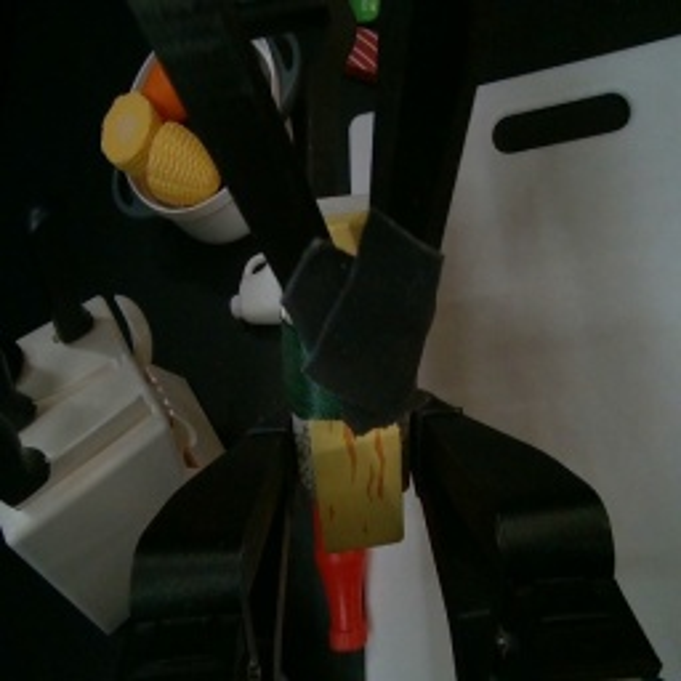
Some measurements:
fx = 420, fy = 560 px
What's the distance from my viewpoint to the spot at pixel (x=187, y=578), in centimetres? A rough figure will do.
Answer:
7 centimeters.
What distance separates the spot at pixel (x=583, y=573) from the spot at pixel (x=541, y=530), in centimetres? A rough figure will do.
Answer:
1 centimeter.
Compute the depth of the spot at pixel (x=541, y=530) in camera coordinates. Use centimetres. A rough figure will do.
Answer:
7 centimeters.
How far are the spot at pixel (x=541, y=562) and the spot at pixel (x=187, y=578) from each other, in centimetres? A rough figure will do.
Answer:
6 centimeters.
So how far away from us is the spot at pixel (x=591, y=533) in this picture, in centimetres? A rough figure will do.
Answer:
7 centimeters.
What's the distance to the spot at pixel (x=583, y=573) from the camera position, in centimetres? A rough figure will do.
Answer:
7 centimeters.
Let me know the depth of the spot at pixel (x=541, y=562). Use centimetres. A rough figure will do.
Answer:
7 centimeters.
